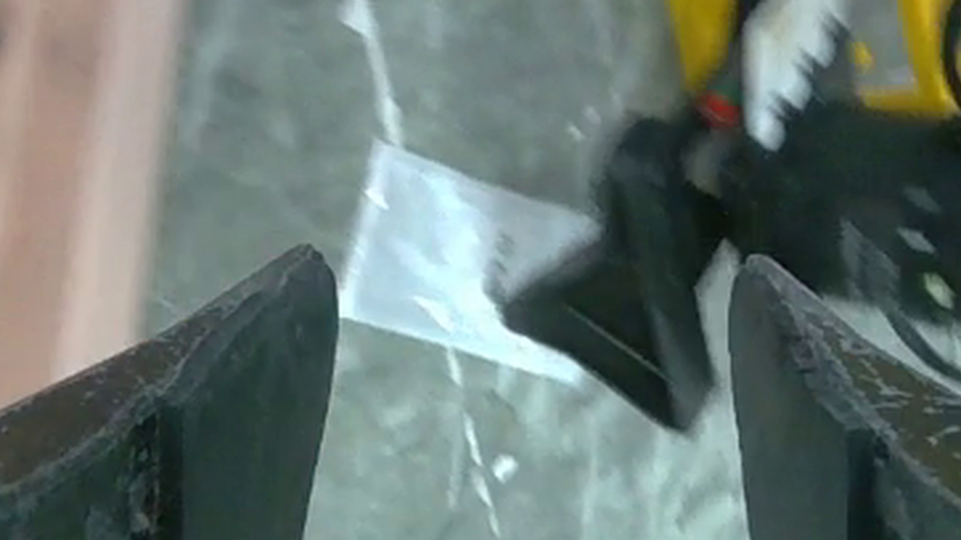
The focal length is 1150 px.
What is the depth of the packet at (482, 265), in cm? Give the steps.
Real size ≈ 5.8 cm
Endpoints: (457, 350), (505, 190)
Size in the image = √((505 - 457)² + (350 - 190)²) = 167 px
Depth = focal length · real size / size in the image = 1150 · 5.8 / 167 = 39.9 cm
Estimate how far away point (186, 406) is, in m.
0.091
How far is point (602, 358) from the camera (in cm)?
35.0
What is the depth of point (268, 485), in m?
0.115
